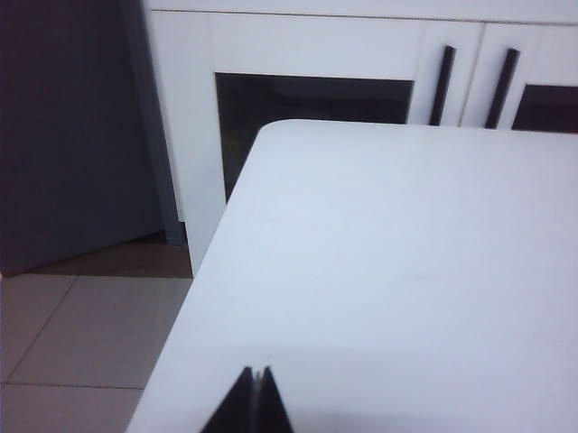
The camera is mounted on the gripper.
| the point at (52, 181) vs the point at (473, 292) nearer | point at (473, 292) |
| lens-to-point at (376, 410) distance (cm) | 20 |
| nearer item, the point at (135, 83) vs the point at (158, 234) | point at (135, 83) |
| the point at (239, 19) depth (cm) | 49 |
